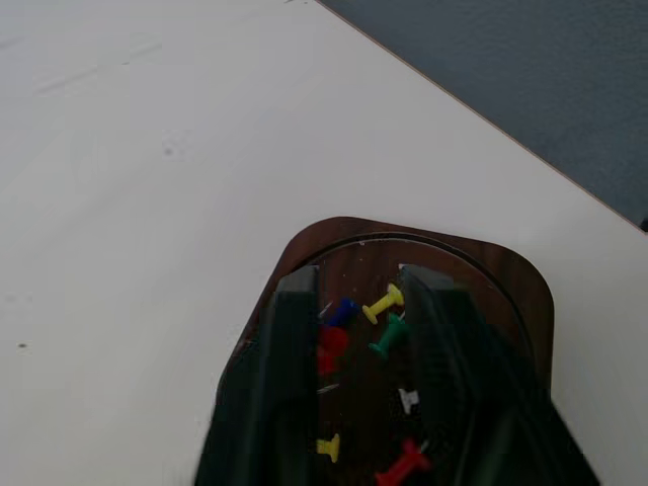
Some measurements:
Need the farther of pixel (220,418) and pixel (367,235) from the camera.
Pixel (367,235), it's more distant.

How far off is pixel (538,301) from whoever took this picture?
The depth is 14.0 centimetres.

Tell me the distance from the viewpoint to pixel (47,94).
28.6 centimetres.

